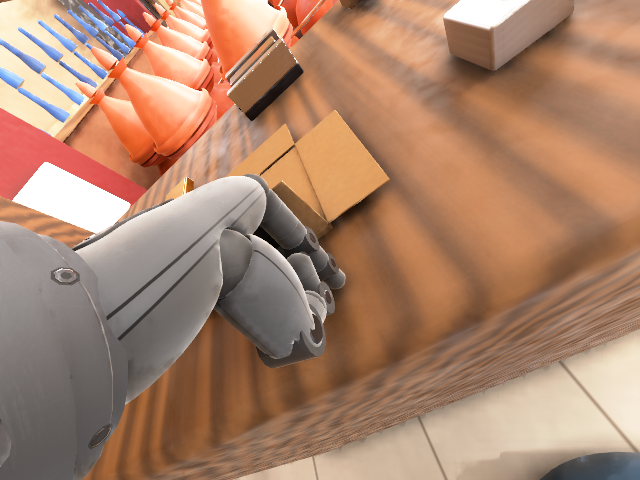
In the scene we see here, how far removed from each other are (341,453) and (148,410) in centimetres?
81.4

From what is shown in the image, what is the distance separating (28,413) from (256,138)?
417 millimetres

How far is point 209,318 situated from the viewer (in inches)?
10.46

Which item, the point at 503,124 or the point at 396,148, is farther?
the point at 396,148

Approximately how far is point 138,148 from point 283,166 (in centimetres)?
176.2

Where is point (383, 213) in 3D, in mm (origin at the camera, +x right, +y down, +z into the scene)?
(50, -21, 201)

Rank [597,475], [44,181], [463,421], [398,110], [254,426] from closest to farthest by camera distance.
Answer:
1. [254,426]
2. [398,110]
3. [597,475]
4. [463,421]
5. [44,181]

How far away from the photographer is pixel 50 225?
320 millimetres

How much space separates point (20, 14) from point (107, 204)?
446.2 cm

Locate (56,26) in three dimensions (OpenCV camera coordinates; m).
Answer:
(-3.744, -3.034, 3.623)

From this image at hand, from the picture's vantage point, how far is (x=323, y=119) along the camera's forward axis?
0.291 metres

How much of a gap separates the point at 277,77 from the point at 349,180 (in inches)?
11.56

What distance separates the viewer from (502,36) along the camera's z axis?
0.182 metres

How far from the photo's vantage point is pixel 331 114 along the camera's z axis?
28.6 centimetres

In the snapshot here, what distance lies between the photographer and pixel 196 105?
1.269 m

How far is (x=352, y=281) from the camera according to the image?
18.9cm

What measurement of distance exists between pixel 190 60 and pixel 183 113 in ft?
2.601

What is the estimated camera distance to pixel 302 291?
0.335 feet

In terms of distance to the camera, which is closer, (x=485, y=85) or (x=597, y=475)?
(x=485, y=85)

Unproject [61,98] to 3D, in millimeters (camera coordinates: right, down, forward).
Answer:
(-3020, -1653, 2978)

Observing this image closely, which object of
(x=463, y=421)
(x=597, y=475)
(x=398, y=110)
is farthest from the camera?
(x=463, y=421)

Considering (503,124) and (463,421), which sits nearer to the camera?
(503,124)

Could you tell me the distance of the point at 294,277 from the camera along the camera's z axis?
9.9cm
